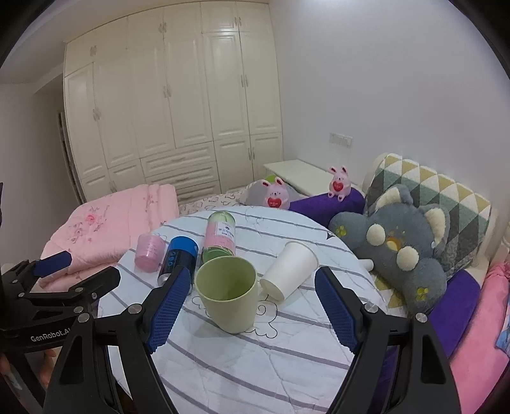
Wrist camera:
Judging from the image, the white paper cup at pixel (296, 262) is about 10.2 centimeters long.
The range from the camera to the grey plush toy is 58.9 centimeters.
